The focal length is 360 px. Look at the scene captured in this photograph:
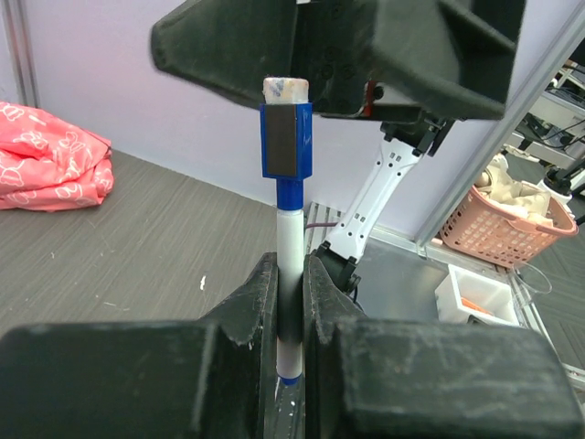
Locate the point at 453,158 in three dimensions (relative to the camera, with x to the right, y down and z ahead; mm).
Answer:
(351, -136, 778)

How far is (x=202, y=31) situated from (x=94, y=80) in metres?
0.84

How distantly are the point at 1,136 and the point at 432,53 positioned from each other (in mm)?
807

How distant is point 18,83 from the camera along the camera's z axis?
81.0cm

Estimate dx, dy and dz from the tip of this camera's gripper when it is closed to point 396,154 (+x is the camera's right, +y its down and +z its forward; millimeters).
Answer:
(152, -114, 370)

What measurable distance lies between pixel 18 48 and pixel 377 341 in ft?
3.35

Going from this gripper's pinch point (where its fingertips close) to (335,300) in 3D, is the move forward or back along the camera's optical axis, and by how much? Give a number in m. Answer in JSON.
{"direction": "back", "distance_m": 0.055}

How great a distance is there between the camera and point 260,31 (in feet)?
0.47

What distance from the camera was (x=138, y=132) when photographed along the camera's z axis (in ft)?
2.81

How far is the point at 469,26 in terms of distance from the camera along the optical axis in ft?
0.34

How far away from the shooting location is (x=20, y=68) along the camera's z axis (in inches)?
31.22

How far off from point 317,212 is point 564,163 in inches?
23.04

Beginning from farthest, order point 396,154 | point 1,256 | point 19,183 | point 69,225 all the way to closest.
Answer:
point 69,225 > point 19,183 > point 1,256 > point 396,154

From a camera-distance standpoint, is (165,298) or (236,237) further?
(236,237)

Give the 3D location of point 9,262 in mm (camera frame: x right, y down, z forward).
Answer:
(-442, 64, 552)

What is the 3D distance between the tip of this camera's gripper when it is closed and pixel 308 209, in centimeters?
75.4

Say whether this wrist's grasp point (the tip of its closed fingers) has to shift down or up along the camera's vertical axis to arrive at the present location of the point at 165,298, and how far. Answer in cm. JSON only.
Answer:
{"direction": "down", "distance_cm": 11.1}

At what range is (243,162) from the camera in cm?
85.9

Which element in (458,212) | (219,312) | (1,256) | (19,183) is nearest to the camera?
(219,312)

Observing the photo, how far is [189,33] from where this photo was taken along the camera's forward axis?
11.3 cm

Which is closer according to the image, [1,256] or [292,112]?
[292,112]

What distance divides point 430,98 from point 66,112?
98.6 cm

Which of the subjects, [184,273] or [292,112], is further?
[184,273]

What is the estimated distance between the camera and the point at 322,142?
80.1 centimetres

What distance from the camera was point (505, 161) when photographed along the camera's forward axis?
3.997 ft

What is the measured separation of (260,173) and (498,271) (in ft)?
2.18

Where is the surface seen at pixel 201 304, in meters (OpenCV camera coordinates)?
(-0.154, 0.140, 0.601)
